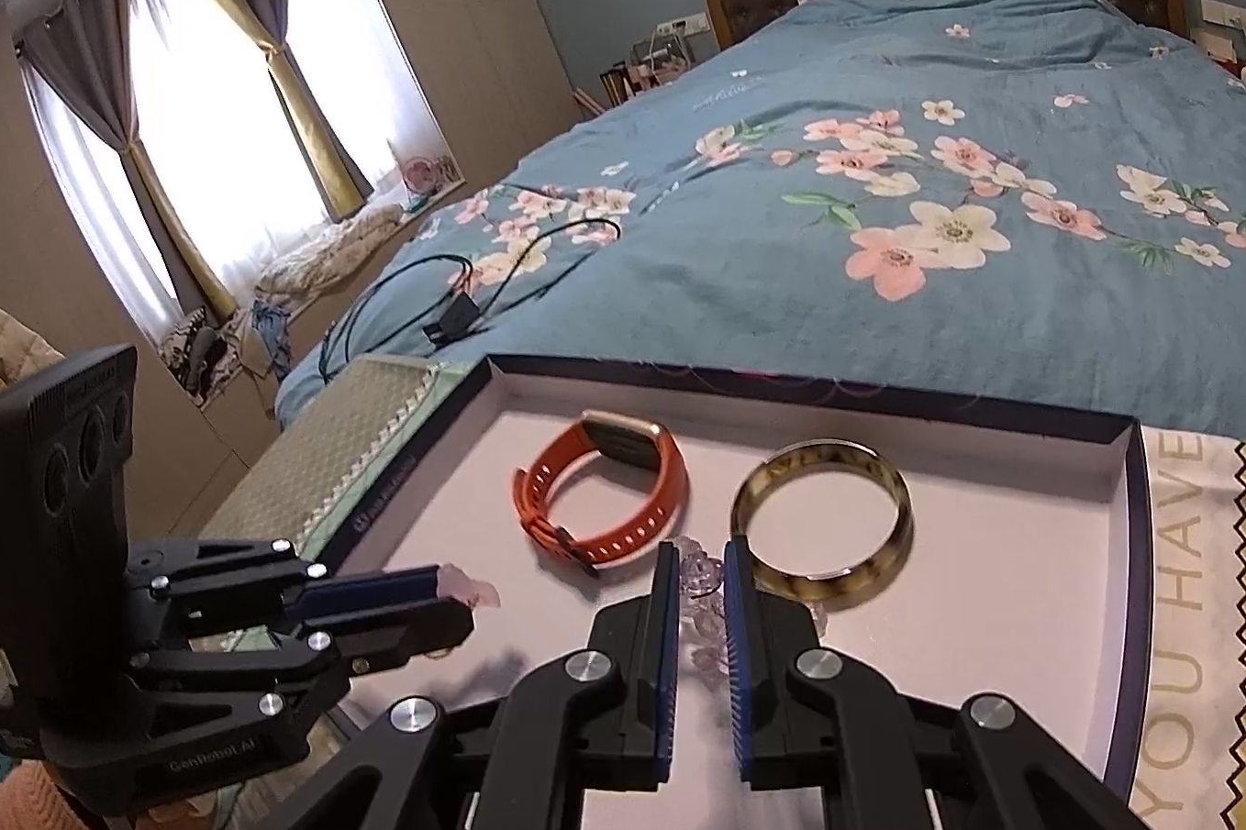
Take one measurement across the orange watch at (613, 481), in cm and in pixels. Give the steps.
Actual size ~ 6.5 cm
Opposite edges: (540, 547), (668, 433)
Size in pixels = sqrt((668 - 540)**2 + (547 - 433)**2) = 171 px
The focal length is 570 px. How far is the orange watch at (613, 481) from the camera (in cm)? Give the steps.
Distance from the camera = focal length * actual size / size in pixels = 570 * 6.5 / 171 = 21.7 cm
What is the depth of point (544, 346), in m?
0.472
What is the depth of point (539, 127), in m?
2.422
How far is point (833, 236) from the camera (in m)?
0.424
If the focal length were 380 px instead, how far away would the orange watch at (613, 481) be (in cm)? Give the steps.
Distance from the camera = focal length * actual size / size in pixels = 380 * 6.5 / 171 = 14.4 cm
